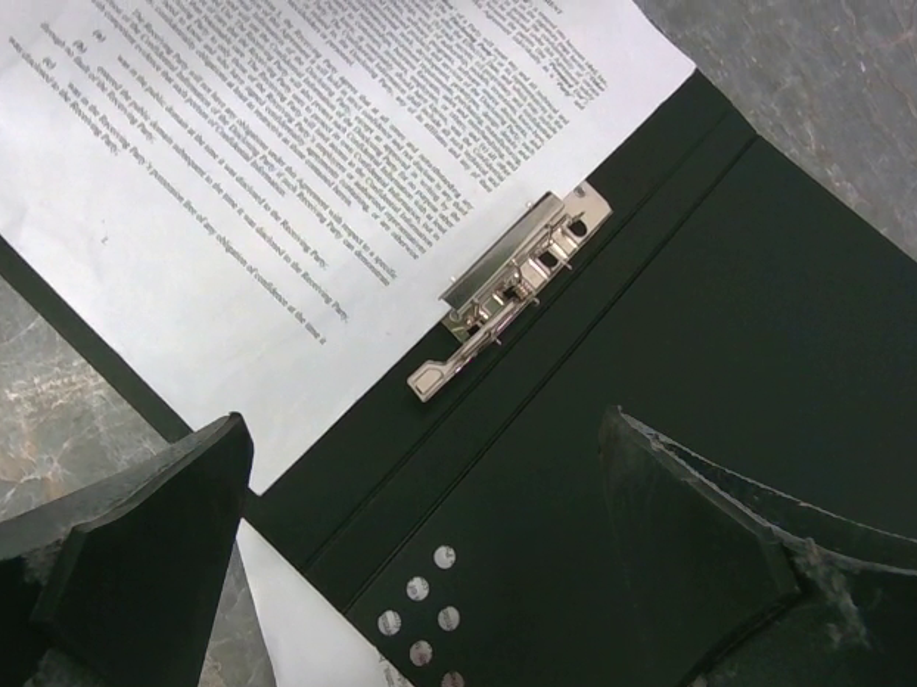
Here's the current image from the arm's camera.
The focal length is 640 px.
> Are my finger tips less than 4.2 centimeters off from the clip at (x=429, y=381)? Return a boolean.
false
